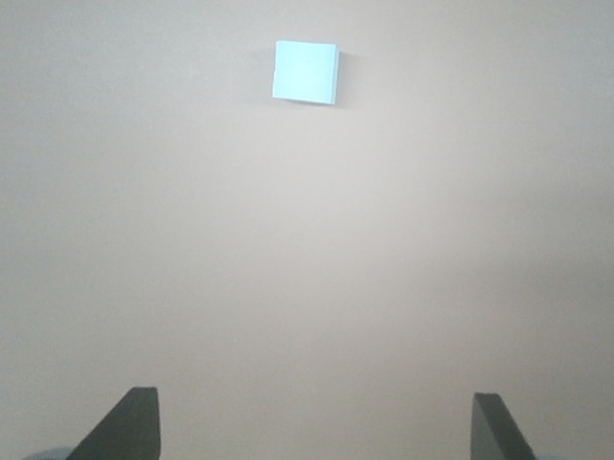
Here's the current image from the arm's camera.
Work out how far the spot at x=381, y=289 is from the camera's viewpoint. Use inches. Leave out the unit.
25.2
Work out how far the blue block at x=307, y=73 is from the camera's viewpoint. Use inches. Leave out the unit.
21.3
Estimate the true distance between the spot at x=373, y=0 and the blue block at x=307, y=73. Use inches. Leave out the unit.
4.8
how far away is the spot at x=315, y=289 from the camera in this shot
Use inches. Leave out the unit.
25.6
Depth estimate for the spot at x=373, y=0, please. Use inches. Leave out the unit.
22.6
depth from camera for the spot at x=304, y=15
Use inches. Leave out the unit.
23.1
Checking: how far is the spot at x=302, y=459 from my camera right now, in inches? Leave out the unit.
27.6
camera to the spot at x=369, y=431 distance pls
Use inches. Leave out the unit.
26.9
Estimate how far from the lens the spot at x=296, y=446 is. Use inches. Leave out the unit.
27.5
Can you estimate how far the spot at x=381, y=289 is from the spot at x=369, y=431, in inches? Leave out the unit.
7.6
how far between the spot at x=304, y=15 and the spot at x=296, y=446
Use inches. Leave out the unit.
21.0
